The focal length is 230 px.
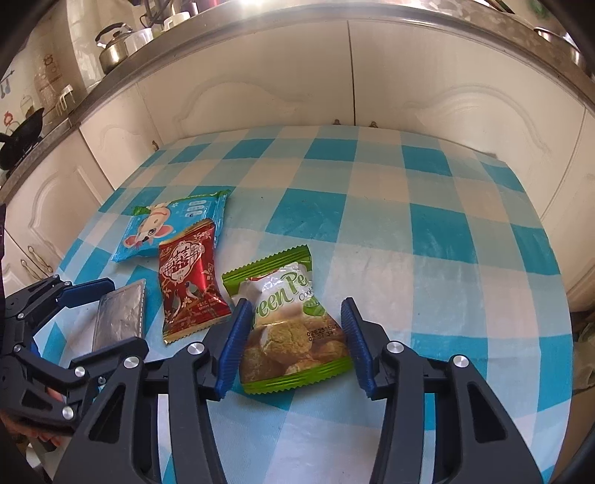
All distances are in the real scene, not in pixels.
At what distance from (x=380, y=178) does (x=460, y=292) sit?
12.9 cm

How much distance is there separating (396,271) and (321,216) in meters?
0.073

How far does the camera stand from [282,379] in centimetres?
9.6

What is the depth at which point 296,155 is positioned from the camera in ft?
0.817

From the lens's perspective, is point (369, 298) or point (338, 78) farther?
point (338, 78)

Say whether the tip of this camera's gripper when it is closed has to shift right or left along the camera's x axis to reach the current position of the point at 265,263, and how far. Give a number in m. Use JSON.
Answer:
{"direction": "left", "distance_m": 0.021}

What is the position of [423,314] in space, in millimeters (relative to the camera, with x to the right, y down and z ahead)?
(74, 41, 119)

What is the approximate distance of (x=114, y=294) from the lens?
0.142m

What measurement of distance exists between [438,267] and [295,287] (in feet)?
0.328

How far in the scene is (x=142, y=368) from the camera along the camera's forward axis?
2.39 inches

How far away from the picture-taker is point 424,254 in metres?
0.145

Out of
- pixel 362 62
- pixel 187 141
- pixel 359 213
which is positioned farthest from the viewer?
pixel 187 141

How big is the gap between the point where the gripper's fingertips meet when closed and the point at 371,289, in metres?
0.045

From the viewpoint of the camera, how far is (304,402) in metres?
0.098

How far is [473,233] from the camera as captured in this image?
149 mm

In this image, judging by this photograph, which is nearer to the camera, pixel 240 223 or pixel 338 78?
pixel 240 223

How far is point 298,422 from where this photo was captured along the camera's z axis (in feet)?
0.299

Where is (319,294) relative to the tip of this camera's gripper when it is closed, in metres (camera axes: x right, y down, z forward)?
(0.011, -0.007, 0.009)

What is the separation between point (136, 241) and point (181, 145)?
253 mm

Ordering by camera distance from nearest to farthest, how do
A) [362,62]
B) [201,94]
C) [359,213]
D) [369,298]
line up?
1. [369,298]
2. [359,213]
3. [362,62]
4. [201,94]

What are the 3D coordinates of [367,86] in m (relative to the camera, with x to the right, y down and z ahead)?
(0.090, -0.209, 0.236)

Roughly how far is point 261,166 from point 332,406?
0.234 metres

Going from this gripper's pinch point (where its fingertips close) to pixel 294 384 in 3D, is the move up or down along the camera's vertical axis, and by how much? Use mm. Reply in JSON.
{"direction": "down", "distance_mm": 29}

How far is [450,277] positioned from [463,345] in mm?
48

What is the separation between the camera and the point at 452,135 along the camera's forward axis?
24.3 centimetres

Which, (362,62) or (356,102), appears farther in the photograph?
(356,102)

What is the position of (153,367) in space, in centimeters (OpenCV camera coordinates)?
(-5.7, 4.7, 6.7)
